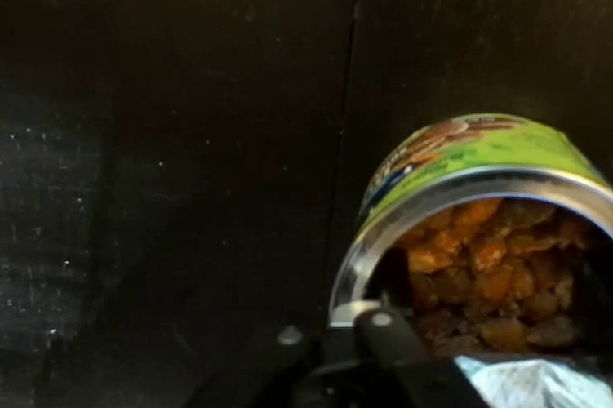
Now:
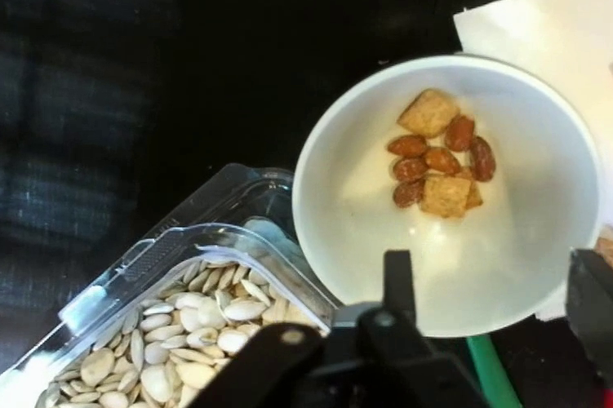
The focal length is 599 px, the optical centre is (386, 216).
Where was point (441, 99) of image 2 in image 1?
out of view
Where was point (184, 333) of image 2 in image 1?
out of view
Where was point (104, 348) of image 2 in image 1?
out of view
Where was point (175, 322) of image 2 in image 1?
out of view
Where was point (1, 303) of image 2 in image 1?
out of view
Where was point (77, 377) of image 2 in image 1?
out of view
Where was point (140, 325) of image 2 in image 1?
out of view
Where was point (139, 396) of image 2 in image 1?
out of view
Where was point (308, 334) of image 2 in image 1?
on the gripper
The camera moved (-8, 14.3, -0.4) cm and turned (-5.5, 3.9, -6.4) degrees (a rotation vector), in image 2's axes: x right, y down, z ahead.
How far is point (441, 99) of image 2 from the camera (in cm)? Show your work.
In image 1: out of view, so can't triangulate
Estimated depth ≈ 24.0 cm
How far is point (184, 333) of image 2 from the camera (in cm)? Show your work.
In image 1: out of view, so can't triangulate
Estimated depth ≈ 28.0 cm
